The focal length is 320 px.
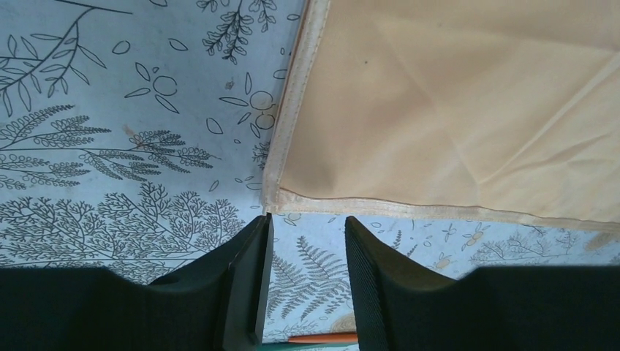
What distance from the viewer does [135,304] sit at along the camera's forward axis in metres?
0.044

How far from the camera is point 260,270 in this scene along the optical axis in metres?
0.125

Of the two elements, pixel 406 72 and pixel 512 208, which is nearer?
pixel 406 72

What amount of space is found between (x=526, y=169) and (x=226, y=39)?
0.691 feet

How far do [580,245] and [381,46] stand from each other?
0.345m

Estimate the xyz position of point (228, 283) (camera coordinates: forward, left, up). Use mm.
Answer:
(79, 21, -26)

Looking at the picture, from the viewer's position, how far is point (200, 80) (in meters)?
0.120

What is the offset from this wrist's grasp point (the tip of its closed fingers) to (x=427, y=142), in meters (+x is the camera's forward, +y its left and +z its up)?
(0.024, -0.066, 0.039)

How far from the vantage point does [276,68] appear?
125 mm

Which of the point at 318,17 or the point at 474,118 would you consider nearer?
the point at 318,17

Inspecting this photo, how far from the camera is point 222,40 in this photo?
113 millimetres

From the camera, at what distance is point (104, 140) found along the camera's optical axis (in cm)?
12.3

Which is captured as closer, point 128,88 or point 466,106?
point 128,88

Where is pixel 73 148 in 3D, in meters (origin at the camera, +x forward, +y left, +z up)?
(0.121, 0.093, 0.012)

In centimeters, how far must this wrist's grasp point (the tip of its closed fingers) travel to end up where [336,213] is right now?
4.2

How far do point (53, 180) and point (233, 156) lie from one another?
73 mm

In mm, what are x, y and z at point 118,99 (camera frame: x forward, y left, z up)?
(115, 72, 29)

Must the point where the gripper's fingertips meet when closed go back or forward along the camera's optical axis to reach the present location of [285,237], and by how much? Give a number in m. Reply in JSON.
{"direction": "forward", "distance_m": 0.038}

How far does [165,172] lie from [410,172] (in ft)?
0.427

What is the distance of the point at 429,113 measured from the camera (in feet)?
0.528

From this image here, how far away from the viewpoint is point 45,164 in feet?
0.399

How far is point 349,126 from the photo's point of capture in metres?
0.152

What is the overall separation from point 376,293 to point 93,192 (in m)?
0.126

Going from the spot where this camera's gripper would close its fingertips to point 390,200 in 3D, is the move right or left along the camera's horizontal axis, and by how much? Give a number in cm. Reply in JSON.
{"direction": "right", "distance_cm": 5.0}

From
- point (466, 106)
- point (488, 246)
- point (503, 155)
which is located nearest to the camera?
point (466, 106)

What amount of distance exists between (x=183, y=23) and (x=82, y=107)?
1.92 inches

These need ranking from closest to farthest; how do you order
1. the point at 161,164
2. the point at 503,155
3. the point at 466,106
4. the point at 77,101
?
the point at 77,101 → the point at 161,164 → the point at 466,106 → the point at 503,155
